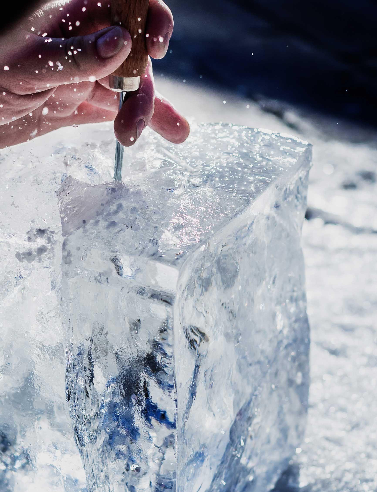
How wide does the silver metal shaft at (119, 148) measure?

5 mm

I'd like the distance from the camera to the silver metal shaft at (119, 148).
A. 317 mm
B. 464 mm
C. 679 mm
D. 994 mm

B

